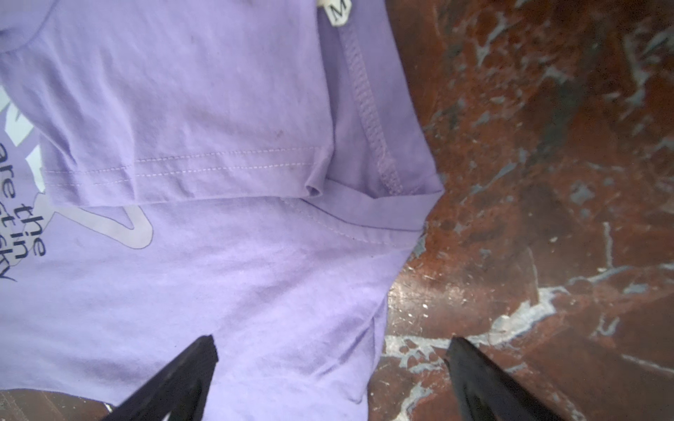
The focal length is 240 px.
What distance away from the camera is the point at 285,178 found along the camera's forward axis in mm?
119

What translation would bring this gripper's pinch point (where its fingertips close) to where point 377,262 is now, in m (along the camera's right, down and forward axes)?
(0.026, -0.026, 0.025)

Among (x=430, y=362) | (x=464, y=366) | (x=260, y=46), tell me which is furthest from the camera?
(x=430, y=362)

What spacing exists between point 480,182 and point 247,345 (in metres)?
0.158

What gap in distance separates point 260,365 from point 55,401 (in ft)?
0.766

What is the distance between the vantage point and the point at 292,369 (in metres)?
0.150

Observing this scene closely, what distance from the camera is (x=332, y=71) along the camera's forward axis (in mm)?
104

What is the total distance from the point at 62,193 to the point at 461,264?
0.228 m

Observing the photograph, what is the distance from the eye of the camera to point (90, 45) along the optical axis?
12.0 centimetres

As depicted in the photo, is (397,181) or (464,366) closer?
(464,366)

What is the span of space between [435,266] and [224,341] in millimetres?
137

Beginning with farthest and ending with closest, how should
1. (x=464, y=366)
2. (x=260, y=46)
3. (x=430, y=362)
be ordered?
(x=430, y=362) > (x=260, y=46) > (x=464, y=366)

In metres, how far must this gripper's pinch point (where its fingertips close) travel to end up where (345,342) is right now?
0.047

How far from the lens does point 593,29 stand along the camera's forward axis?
0.086 meters

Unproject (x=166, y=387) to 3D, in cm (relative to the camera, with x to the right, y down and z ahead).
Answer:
(-4.7, 4.7, 6.8)

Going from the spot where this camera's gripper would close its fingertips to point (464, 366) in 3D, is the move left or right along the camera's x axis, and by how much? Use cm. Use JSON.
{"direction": "right", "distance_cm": 4.8}

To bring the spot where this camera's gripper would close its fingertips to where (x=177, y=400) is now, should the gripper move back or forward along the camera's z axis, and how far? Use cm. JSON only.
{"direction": "back", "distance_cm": 2.2}

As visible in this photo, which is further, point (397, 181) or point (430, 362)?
point (430, 362)

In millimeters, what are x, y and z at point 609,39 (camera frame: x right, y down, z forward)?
(101, -58, 85)

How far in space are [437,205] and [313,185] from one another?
5.9cm

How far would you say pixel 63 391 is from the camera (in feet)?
0.678

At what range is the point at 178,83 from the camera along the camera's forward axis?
117 mm

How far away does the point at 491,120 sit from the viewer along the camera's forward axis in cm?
9.9

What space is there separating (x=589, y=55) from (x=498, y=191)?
5.3cm

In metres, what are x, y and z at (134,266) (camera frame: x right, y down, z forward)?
(-0.125, 0.033, 0.153)

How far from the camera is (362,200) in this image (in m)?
0.113
